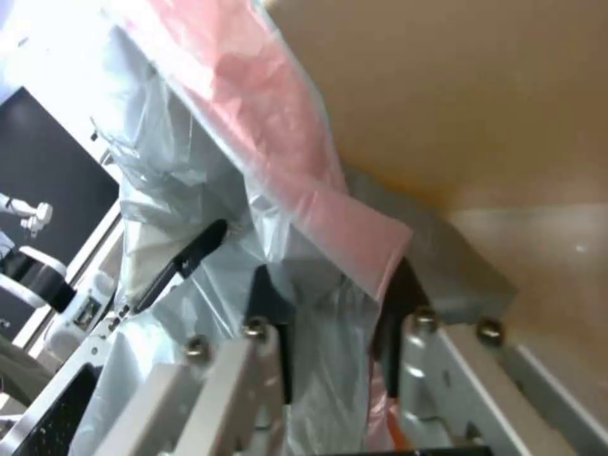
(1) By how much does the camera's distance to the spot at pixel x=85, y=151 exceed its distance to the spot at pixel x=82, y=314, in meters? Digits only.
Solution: 2.25
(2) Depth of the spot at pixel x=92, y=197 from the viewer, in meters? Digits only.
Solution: 4.12
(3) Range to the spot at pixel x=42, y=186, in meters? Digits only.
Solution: 3.81
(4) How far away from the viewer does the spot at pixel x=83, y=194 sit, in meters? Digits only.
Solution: 4.06
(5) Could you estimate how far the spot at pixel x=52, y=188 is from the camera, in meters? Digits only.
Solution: 3.86
